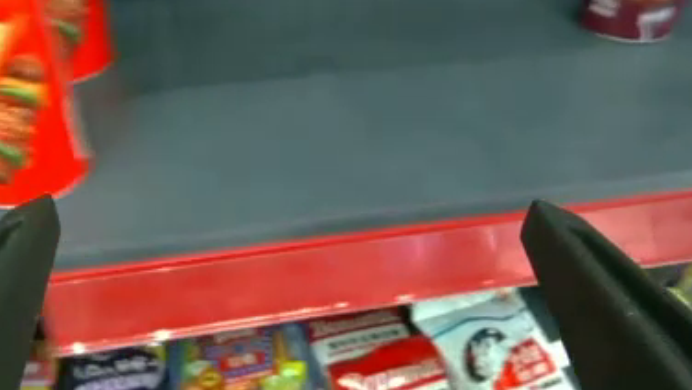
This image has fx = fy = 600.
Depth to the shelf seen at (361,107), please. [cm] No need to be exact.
38 centimetres.
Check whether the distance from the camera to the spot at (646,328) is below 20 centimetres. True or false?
True.
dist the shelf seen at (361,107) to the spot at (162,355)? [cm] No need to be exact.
43 centimetres.
